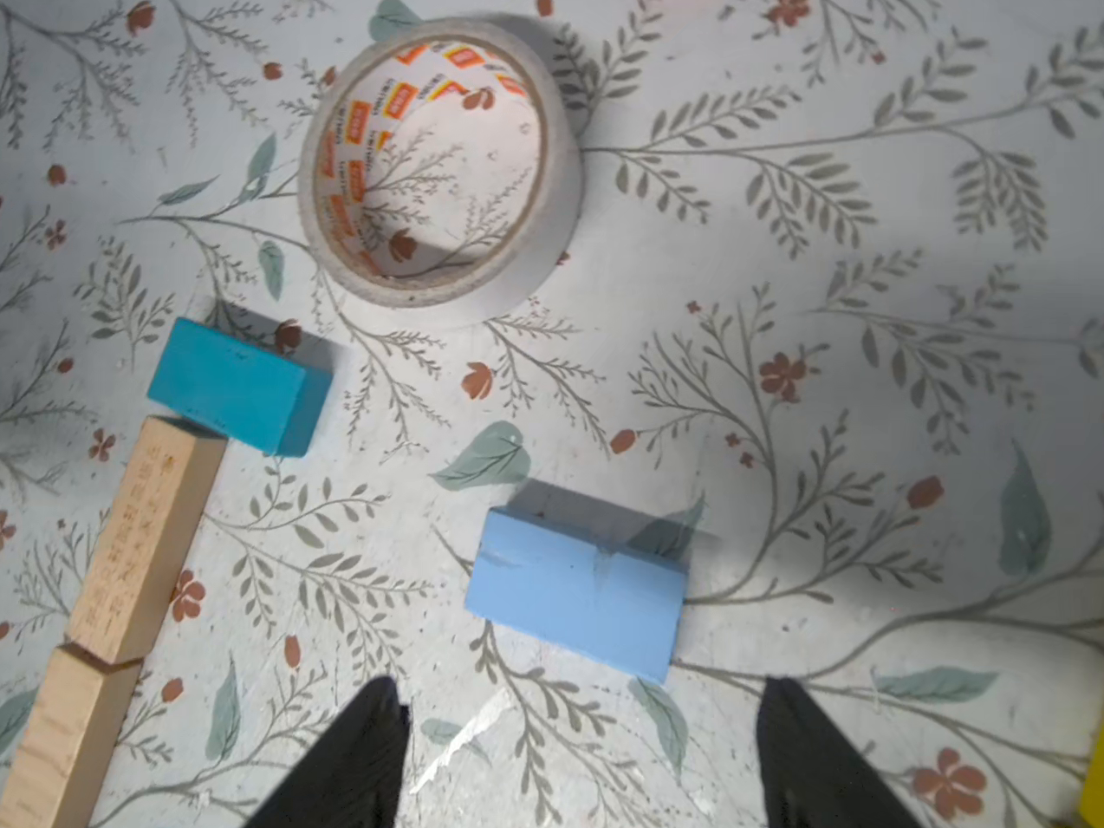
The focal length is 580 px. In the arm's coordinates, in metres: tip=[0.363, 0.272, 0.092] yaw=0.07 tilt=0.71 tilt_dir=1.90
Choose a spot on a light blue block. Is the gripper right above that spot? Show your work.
Light blue block: pixel (576, 593)
Spot straight below the gripper: (642, 635)
Error right in the image: about -0.019 m
Error up in the image: about 0.009 m
Image right, in the arm's axes = (cos(yaw), sin(yaw)) = (cos(0.07), sin(0.07)) = (0.998, 0.070)
Image up, in the arm's axes = (-sin(yaw), cos(yaw)) = (-0.070, 0.998)
Move = error right * image right + error up * image up = -0.019 * (0.998, 0.070) + 0.009 * (-0.070, 0.998) = (-0.020, 0.008) m
Target = tip + move = (0.363, 0.272) + (-0.020, 0.008) = (0.343, 0.280) m
Distance to move = sqrt((-0.020)^2 + 0.008^2) = 0.022 m
Lined up (within 0.02 m)? 0.022 >= 0.02, so no
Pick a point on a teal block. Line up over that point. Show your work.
Teal block: pixel (240, 387)
Spot straight below the gripper: (642, 635)
Error right in the image: about -0.139 m
Error up in the image: about 0.069 m
Image right, in the arm's axes = (cos(yaw), sin(yaw)) = (cos(0.07), sin(0.07)) = (0.998, 0.070)
Image up, in the arm's axes = (-sin(yaw), cos(yaw)) = (-0.070, 0.998)
Move = error right * image right + error up * image up = -0.139 * (0.998, 0.070) + 0.069 * (-0.070, 0.998) = (-0.144, 0.059) m
Target = tip + move = (0.363, 0.272) + (-0.144, 0.059) = (0.219, 0.331) m
Distance to move = sqrt((-0.144)^2 + 0.059^2) = 0.156 m
Already lined up (within 0.02 m)? 0.156 >= 0.02, so no
